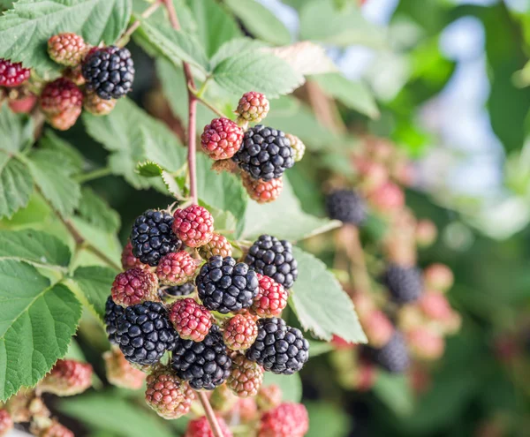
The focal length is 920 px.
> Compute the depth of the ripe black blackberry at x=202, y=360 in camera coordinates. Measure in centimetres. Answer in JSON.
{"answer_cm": 30.0}
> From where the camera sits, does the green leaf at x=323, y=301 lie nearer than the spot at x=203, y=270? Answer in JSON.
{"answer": false}
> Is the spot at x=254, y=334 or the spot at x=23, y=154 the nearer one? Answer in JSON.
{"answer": "spot at x=254, y=334"}
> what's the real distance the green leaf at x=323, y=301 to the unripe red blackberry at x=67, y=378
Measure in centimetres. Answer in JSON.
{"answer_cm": 9.9}
